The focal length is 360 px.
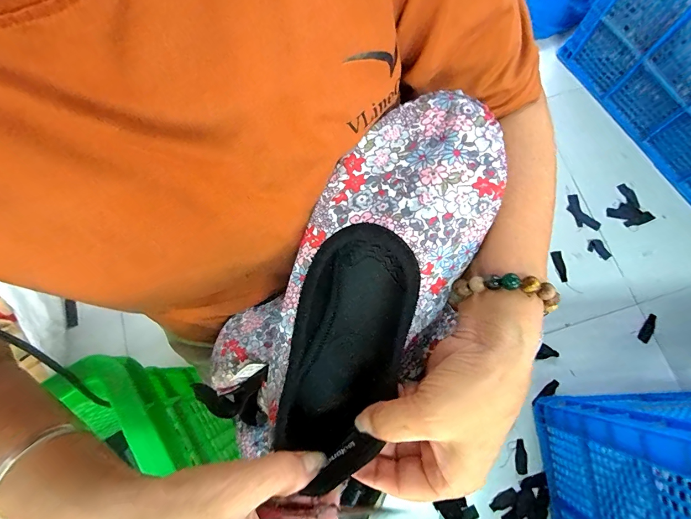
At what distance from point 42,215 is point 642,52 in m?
1.20

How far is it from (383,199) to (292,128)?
0.210ft

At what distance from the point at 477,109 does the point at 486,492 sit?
2.746 feet

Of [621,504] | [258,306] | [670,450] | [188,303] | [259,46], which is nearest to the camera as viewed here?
[259,46]

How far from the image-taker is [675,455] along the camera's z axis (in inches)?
18.47

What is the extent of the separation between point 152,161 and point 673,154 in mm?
1203

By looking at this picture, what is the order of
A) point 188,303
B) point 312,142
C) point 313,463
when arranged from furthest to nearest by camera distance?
point 188,303 > point 313,463 > point 312,142

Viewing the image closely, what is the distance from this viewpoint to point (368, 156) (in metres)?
0.21

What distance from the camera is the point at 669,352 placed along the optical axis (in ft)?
2.80

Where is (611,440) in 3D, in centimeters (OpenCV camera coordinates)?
(43.3, 29.5, 58.1)

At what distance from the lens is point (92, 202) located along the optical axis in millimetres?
183

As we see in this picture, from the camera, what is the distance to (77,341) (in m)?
0.82

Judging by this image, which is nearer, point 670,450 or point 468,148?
point 468,148

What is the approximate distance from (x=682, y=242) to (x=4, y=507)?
1241 millimetres

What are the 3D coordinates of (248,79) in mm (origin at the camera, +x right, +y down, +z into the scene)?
(-45, -84, 167)

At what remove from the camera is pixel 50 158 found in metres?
0.16

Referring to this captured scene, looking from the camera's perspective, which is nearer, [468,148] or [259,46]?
[259,46]

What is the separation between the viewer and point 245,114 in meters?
0.17

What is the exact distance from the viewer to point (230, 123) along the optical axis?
17.5cm

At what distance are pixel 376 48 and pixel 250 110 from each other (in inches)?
2.75

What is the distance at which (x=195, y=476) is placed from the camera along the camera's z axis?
0.19m

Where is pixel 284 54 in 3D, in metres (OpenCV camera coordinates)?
(-0.028, -0.094, 0.164)

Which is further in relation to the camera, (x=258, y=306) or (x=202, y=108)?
(x=258, y=306)
